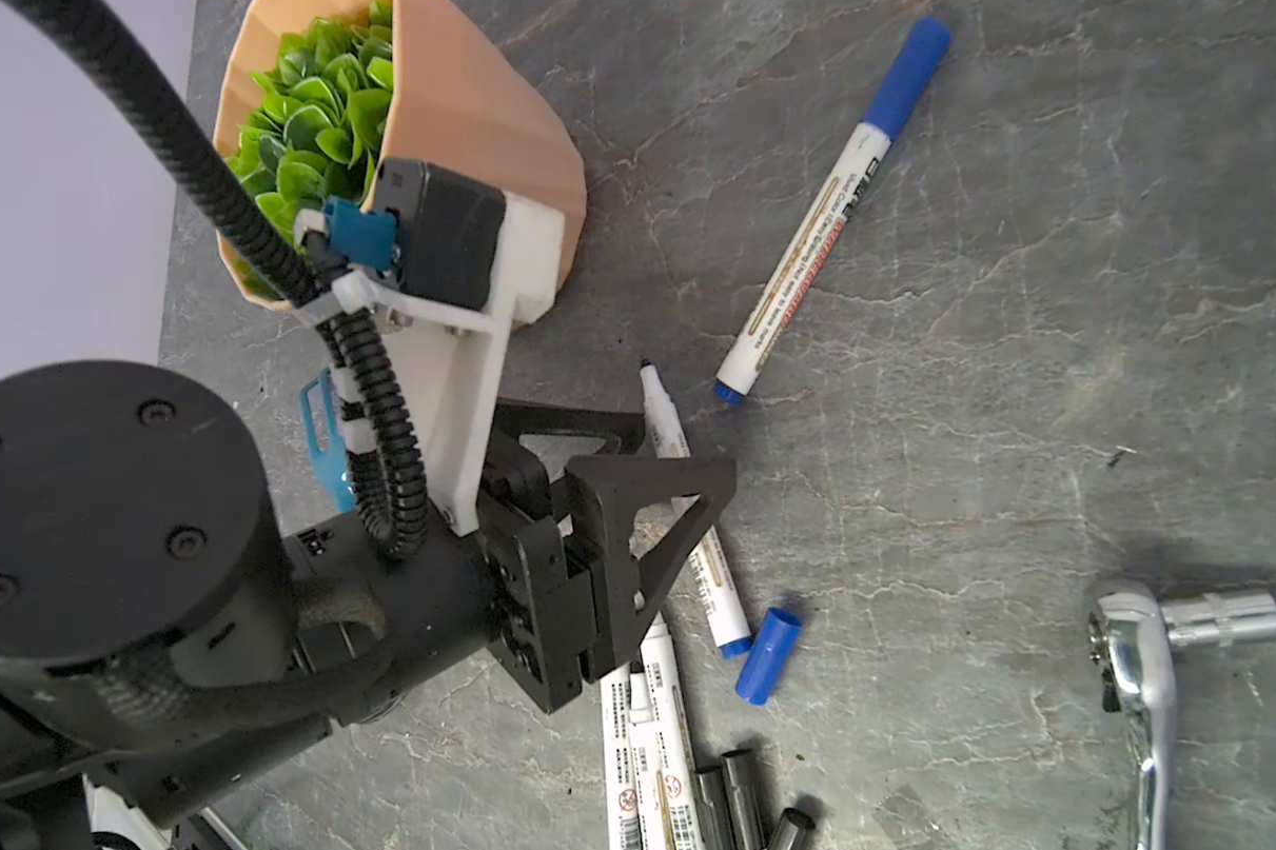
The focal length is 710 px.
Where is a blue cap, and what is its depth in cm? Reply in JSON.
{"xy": [767, 654], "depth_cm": 27.0}
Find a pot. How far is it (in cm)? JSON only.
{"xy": [459, 91], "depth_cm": 25.9}
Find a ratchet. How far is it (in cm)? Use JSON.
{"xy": [1150, 738], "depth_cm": 19.3}
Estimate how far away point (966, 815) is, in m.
0.236
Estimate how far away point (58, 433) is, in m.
0.126
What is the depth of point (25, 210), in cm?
58.6
